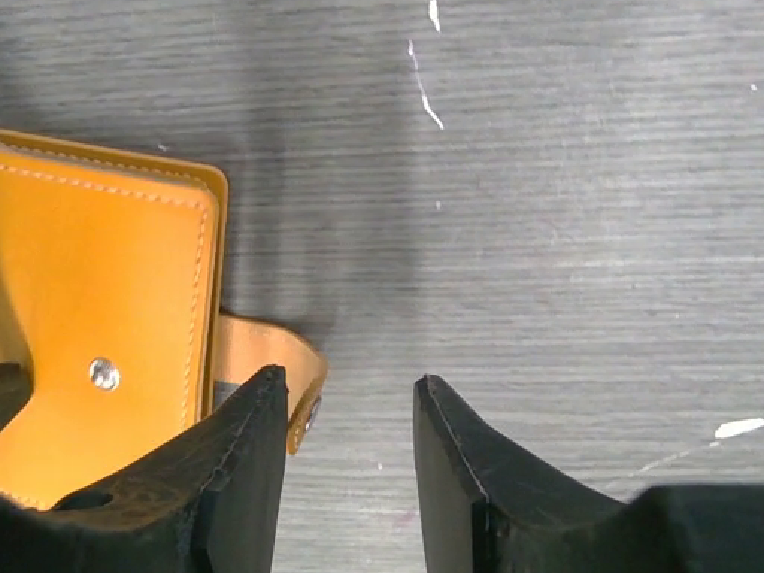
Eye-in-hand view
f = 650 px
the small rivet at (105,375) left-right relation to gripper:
left
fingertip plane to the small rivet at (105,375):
0.012 m
